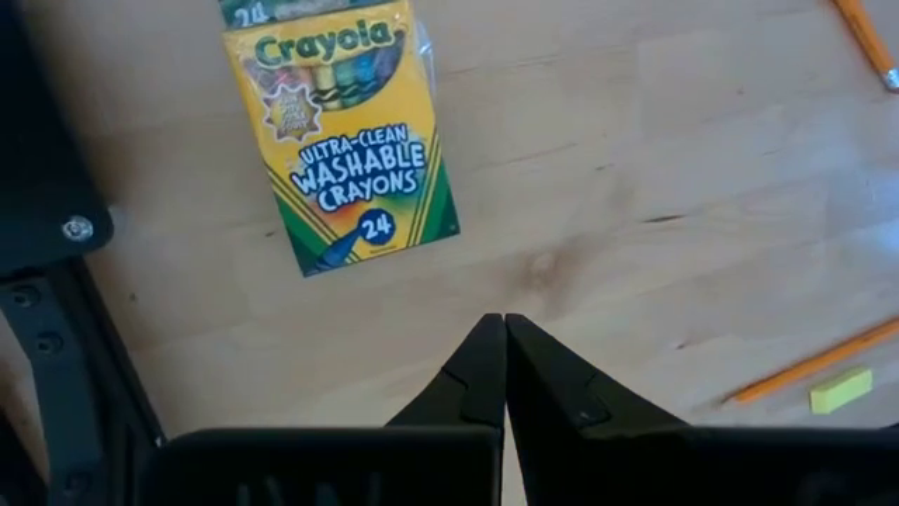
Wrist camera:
* **the yellow-green crayon box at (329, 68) distance along gripper axis:** 8.7 cm
* **the thin orange wooden pencil at (875, 336) offset from fingertips:** 30.4 cm right / 11.5 cm down / 20.0 cm forward
* **lateral gap from the gripper to the yellow-green crayon box:** 5.7 cm left
